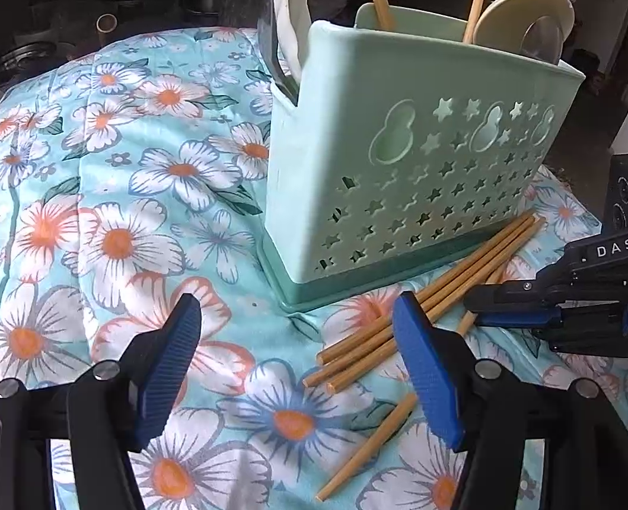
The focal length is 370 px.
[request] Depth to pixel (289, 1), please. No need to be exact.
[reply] Roughly 0.10 metres from the viewpoint.
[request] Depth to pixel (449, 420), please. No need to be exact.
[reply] Roughly 0.07 metres from the viewpoint.
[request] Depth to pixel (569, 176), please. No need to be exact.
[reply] Roughly 1.48 metres from the viewpoint.
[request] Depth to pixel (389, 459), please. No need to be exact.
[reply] Roughly 0.14 metres from the viewpoint.
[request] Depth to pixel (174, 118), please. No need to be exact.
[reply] Roughly 0.26 metres from the viewpoint.
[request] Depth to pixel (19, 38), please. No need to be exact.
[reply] Roughly 0.48 metres from the viewpoint.
